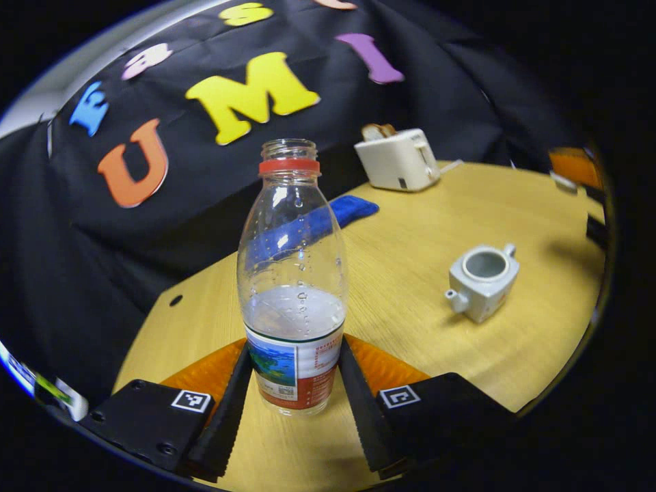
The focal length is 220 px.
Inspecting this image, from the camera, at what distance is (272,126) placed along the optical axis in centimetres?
49.9

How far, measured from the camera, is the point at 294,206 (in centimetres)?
10.0

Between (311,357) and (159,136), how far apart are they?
2.421ft

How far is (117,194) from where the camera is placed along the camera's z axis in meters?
0.45

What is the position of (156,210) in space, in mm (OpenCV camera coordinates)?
(-515, -128, 506)

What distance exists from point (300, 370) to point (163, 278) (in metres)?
0.76

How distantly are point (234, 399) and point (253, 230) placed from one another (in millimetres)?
95

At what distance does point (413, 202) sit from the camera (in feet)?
1.49

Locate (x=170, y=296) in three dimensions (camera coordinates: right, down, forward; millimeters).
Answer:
(-470, 176, 518)

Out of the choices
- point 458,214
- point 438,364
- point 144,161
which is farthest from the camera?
point 144,161

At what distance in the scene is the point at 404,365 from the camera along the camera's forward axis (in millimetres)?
96

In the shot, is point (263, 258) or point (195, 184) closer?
point (263, 258)

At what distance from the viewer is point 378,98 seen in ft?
1.77

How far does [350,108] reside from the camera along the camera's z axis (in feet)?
1.74

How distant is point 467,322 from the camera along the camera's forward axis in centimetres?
17.4

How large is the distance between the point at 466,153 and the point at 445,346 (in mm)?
797

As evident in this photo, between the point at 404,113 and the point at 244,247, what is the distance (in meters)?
0.77

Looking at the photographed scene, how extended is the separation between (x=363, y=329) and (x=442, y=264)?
14.2cm

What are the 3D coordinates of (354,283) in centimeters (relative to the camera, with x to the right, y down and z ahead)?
(3.8, 5.9, 30.3)

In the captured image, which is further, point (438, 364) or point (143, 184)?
point (143, 184)

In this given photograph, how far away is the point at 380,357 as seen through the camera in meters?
0.11

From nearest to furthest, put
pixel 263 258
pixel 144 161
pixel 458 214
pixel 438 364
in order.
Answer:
pixel 263 258, pixel 438 364, pixel 458 214, pixel 144 161

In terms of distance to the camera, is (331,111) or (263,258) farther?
(331,111)
